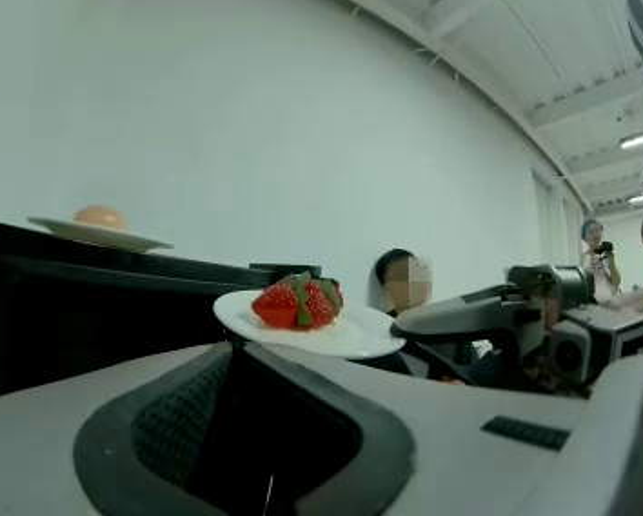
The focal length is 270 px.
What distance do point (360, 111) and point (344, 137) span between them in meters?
0.215

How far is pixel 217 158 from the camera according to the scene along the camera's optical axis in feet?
3.079

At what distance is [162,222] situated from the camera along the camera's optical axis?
83.3 centimetres

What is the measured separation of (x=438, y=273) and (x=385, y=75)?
121.7 cm

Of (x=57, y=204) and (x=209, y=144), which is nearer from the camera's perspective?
(x=57, y=204)

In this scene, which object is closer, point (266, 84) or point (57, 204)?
point (57, 204)

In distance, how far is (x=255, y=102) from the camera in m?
1.022

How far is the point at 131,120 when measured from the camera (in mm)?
739

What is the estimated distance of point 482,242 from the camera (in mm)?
1983

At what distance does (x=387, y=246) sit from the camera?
1435 millimetres

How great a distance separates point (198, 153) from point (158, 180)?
0.188 meters

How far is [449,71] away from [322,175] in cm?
167.8

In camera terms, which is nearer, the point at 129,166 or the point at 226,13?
the point at 129,166

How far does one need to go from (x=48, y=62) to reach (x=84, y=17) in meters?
0.298

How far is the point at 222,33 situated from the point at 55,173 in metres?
0.948

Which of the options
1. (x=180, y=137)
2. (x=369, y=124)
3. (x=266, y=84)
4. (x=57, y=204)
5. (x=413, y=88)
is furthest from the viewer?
(x=413, y=88)

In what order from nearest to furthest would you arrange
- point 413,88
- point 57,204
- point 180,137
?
point 57,204 < point 180,137 < point 413,88

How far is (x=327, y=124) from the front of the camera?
4.044 ft

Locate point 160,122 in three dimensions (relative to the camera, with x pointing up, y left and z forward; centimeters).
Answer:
(49.3, 57.2, 80.3)

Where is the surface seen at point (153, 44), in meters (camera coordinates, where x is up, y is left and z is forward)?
(0.863, 0.634, 0.753)

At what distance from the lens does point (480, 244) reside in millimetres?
1966

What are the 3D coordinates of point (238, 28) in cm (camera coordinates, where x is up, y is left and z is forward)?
(106.7, 32.3, 96.5)

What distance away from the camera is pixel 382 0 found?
1.300 meters
